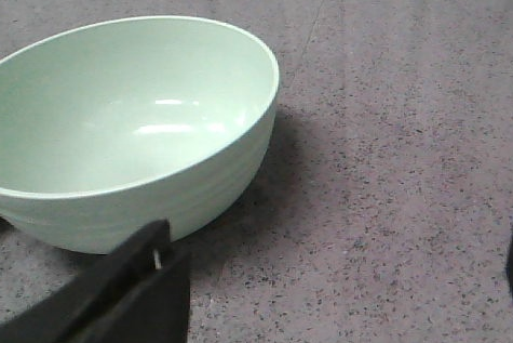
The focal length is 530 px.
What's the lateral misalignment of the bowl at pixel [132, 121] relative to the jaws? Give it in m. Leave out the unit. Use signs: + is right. -0.16
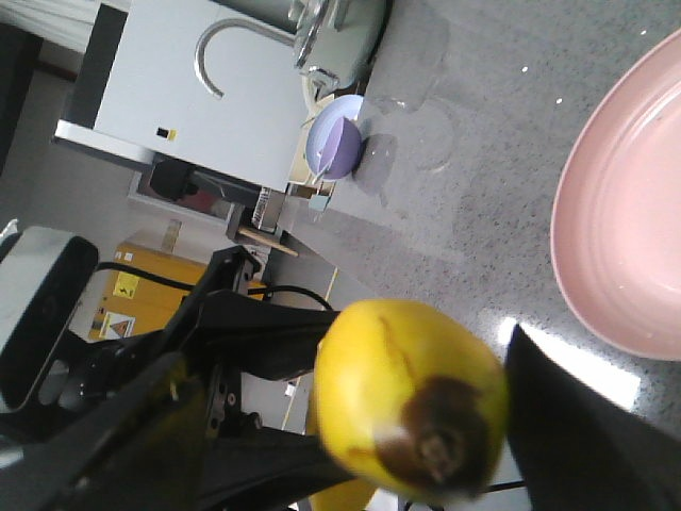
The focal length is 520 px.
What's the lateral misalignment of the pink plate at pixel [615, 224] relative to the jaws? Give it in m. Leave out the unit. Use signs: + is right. +0.18
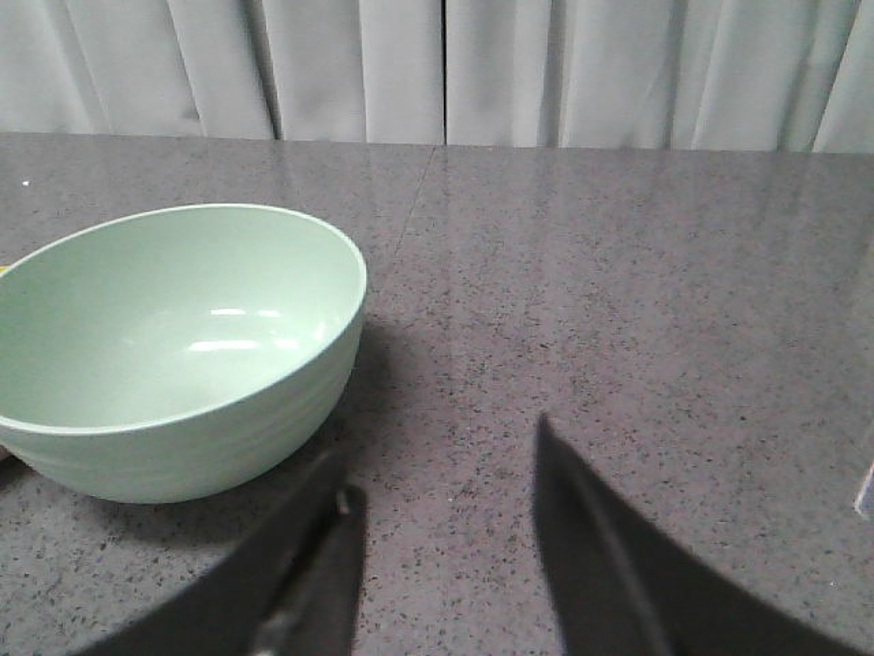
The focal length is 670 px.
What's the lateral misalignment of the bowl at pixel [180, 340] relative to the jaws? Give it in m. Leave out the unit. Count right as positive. -0.16
